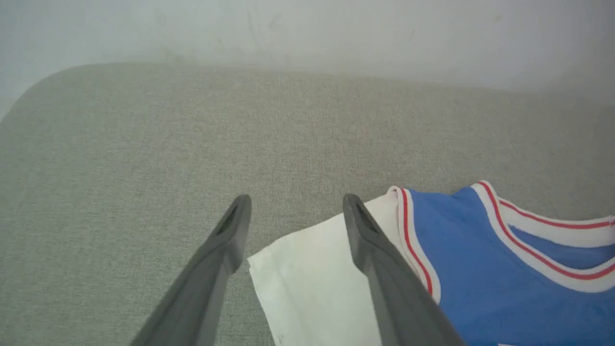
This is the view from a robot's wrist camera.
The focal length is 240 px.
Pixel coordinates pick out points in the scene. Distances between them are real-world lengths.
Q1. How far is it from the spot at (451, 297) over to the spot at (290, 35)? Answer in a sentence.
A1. In the real scene, the spot at (451, 297) and the spot at (290, 35) are separated by 15.6 in, point to point.

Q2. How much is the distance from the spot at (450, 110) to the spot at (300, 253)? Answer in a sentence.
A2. In the real scene, the spot at (450, 110) and the spot at (300, 253) are separated by 11.8 in, point to point.

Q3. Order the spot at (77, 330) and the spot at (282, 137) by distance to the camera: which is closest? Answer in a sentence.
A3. Of the spot at (77, 330) and the spot at (282, 137), the shallower in depth is the spot at (77, 330).

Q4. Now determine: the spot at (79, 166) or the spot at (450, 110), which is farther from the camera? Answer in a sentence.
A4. Of the spot at (79, 166) and the spot at (450, 110), the more distant from the viewpoint is the spot at (450, 110).

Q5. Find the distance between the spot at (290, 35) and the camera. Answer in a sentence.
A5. In this image, the depth of the spot at (290, 35) is roughly 14.8 in.

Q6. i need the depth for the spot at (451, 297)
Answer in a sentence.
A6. In camera coordinates, the spot at (451, 297) has a depth of 7.4 in.

